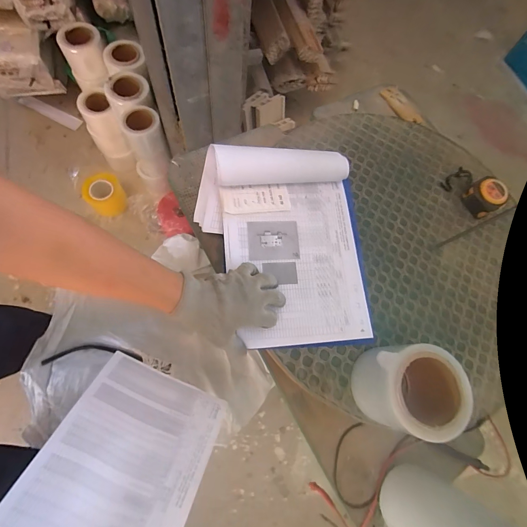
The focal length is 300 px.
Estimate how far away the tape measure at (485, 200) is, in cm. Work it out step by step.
Opposite edges: (466, 209), (504, 183)
Real span ≈ 8.3 cm
Apparent span = √((504 − 466)² + (209 − 183)²) = 46 px
Distance = focal length × real span / apparent span = 300 × 8.3 / 46 = 54.1 cm
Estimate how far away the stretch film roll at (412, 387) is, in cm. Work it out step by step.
Opposite edges: (351, 392), (472, 392)
Real span ≈ 16.2 cm
Apparent span = 472 − 351 = 121 px
Distance = focal length × real span / apparent span = 300 × 16.2 / 121 = 40.2 cm
